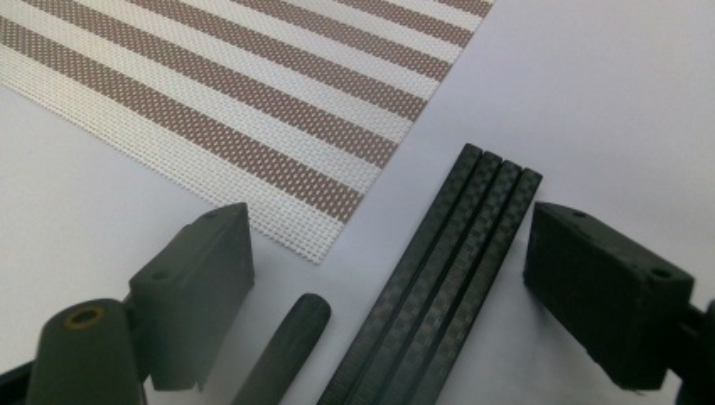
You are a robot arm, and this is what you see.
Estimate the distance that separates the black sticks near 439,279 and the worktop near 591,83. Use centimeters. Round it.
10 centimeters
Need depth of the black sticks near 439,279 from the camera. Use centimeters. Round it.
10 centimeters
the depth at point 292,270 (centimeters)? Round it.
10 centimeters
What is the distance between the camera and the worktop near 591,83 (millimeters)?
138 millimeters
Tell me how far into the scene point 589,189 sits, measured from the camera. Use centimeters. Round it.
12 centimeters
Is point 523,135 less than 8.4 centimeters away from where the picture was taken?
no
